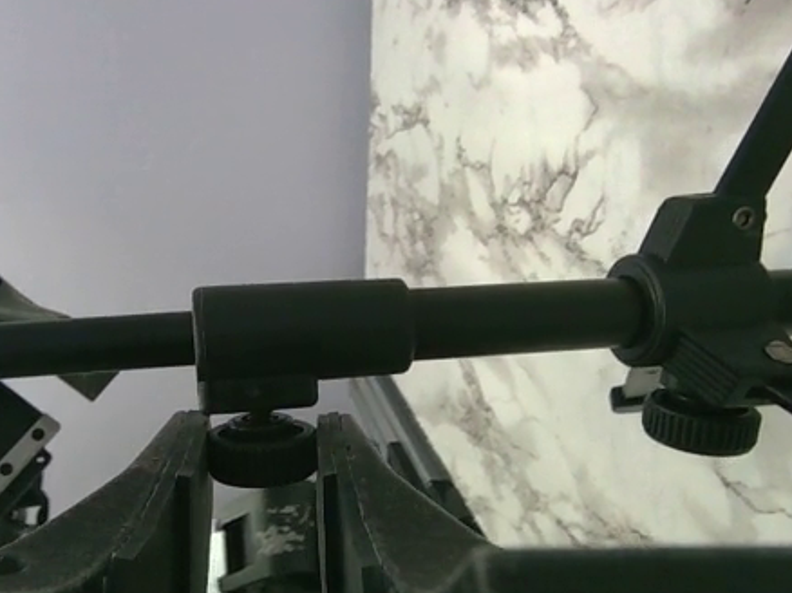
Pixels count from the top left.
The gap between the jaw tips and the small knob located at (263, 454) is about 0.9in.
